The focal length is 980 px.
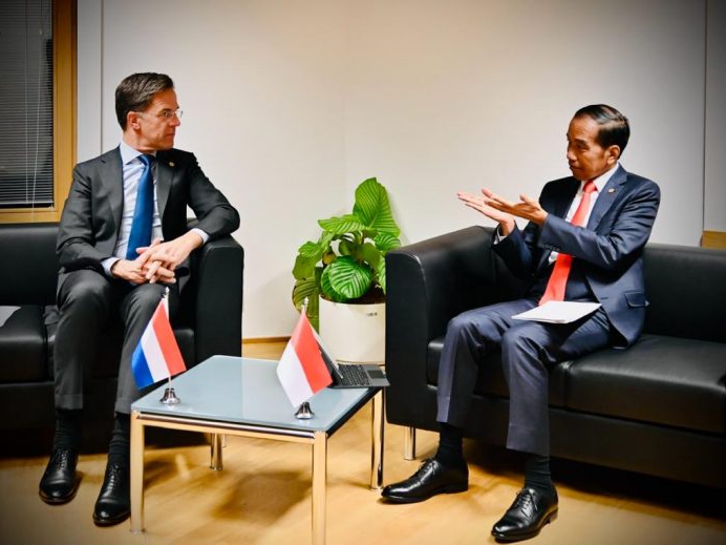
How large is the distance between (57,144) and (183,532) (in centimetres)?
239

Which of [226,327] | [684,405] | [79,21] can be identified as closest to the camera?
[684,405]

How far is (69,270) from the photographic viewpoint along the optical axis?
11.9ft

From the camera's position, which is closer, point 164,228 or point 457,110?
point 164,228

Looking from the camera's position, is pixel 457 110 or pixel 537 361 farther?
pixel 457 110

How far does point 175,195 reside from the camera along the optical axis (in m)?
3.82

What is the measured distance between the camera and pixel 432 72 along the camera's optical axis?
4.94 m

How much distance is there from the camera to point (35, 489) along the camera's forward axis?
3.27 meters

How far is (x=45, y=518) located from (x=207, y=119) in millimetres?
2456

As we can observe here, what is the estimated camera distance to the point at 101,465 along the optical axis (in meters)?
3.49

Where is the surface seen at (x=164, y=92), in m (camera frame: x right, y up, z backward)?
(-0.75, 0.68, -3.70)

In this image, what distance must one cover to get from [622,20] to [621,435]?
2.02 metres

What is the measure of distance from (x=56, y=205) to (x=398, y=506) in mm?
2473

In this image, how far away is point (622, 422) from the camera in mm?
3093

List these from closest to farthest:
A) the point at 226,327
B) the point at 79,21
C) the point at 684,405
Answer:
the point at 684,405
the point at 226,327
the point at 79,21

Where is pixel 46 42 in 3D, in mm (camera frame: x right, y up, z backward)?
(-1488, 1080, -4596)

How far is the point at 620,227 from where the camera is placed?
3333mm

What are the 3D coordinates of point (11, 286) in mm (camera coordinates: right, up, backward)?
(-1414, -55, -3926)

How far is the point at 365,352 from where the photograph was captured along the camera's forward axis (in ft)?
15.8

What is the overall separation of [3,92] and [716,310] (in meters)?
3.27

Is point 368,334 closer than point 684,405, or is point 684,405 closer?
point 684,405

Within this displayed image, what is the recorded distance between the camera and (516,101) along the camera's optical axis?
4680 millimetres

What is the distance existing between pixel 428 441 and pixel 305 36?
7.72 ft
